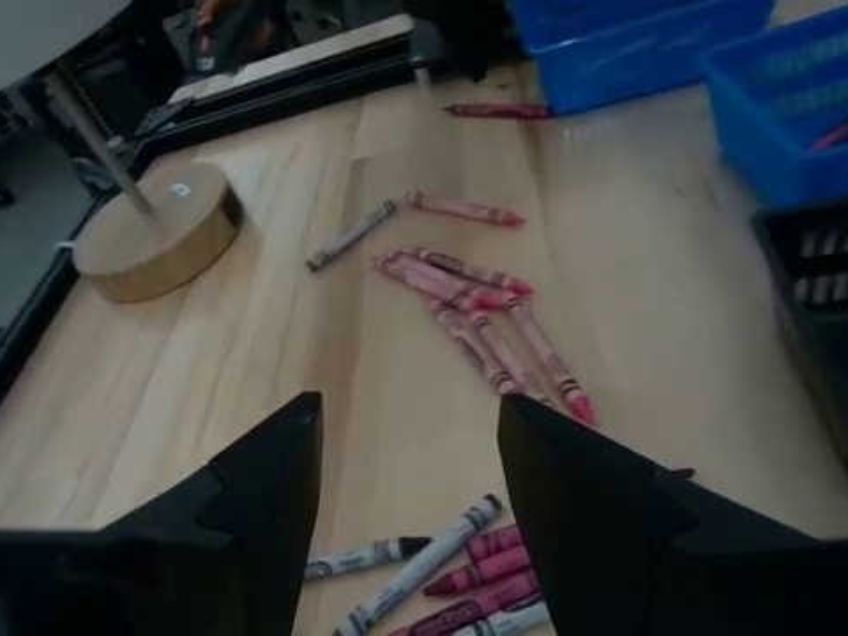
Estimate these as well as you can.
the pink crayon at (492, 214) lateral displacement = 69 millimetres to the right
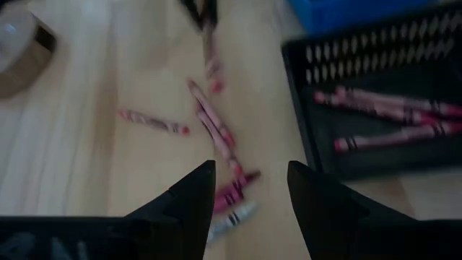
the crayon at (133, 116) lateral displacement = 119 millimetres to the left
